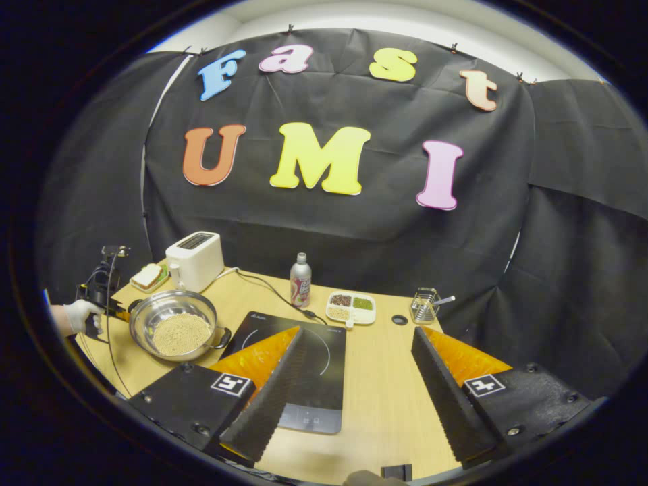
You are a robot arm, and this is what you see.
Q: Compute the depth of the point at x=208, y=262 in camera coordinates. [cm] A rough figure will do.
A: 71 centimeters
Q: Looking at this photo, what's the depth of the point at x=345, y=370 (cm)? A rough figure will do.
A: 43 centimeters
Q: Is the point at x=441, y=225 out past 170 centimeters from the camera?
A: No
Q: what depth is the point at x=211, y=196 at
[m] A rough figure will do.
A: 0.84 meters
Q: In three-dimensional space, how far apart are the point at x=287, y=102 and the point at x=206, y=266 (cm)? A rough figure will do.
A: 79 centimeters
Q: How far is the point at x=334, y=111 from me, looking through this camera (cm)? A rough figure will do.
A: 71 centimeters
